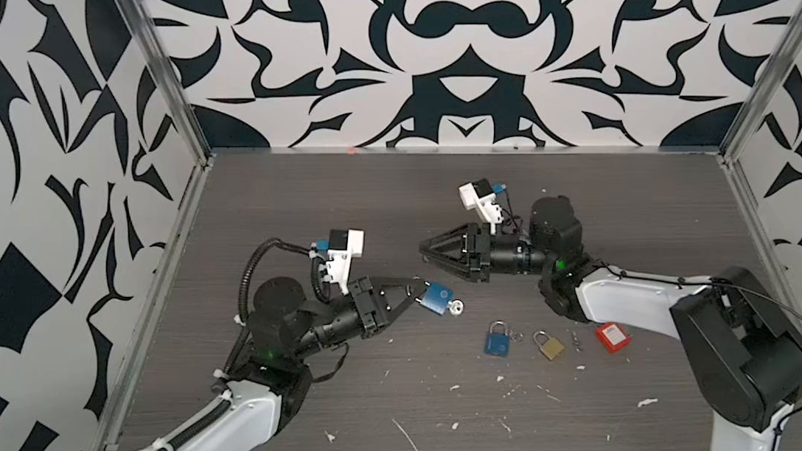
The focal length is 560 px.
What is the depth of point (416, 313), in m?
0.753
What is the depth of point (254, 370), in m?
0.652
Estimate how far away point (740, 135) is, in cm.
122.9
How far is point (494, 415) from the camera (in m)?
0.875
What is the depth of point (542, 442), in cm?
85.5
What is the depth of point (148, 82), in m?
1.083
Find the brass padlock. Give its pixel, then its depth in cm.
(552, 347), 94.7 cm
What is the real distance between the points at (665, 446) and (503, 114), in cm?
70.8
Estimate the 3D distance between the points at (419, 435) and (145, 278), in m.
0.622
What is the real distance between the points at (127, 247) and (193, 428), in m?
0.610
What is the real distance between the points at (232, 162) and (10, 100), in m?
0.520
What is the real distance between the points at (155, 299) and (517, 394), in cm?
69.6
